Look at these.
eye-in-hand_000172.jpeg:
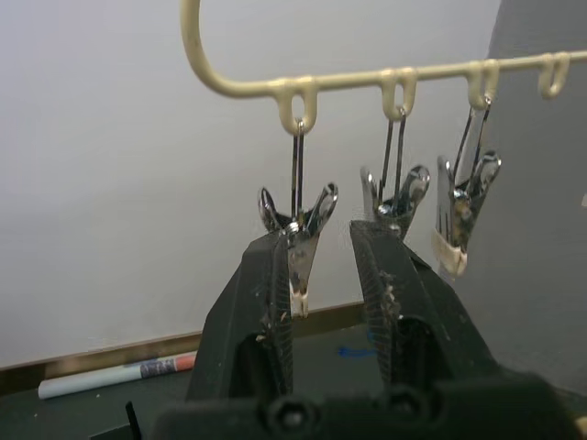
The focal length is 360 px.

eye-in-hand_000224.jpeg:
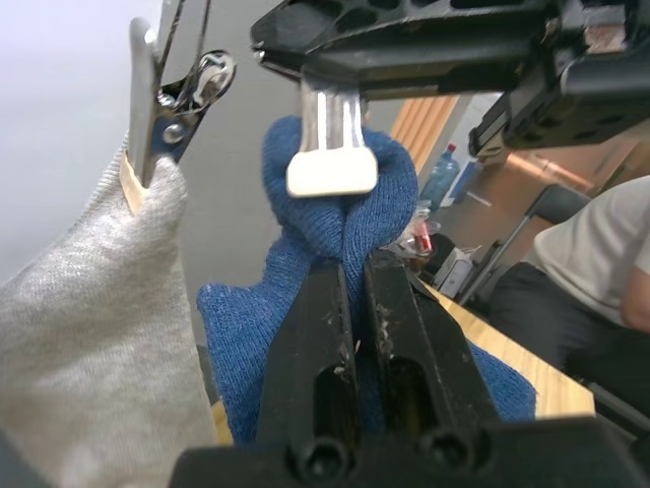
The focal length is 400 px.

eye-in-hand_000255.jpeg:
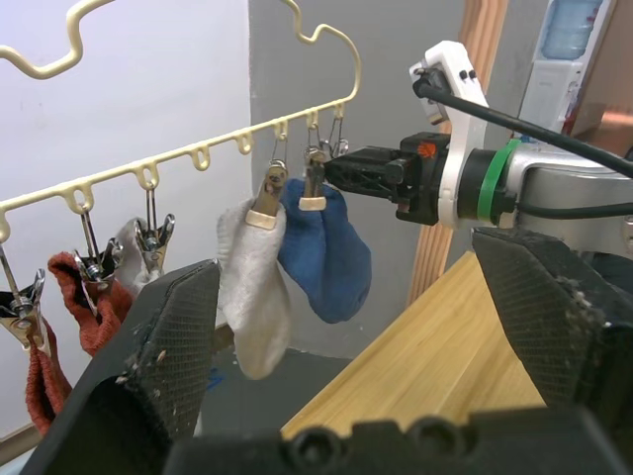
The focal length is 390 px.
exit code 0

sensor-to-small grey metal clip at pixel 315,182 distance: 0.267 meters
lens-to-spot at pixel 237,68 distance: 1.046 meters
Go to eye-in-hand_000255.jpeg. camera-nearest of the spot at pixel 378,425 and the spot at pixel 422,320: the spot at pixel 378,425
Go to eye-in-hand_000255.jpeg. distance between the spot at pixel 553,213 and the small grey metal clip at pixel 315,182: 0.141 meters
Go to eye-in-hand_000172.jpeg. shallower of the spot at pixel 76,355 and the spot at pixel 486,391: the spot at pixel 486,391
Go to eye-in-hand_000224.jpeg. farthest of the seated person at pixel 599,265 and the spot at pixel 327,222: the seated person at pixel 599,265
